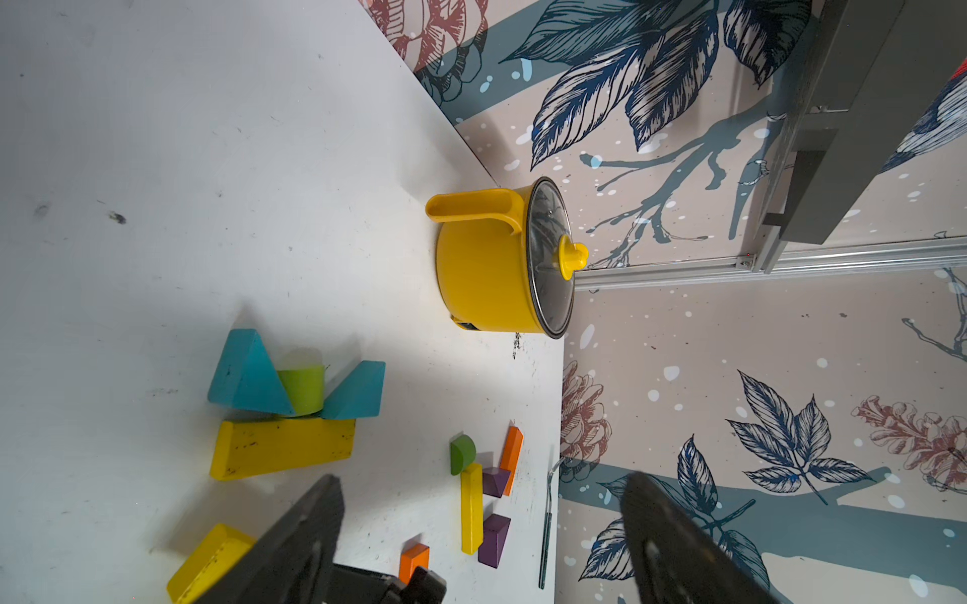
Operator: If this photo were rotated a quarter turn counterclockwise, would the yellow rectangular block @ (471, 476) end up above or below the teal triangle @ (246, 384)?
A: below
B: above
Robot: B
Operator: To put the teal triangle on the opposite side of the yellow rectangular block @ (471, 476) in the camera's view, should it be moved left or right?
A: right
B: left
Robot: A
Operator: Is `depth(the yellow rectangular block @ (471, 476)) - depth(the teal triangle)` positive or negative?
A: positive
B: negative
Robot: A
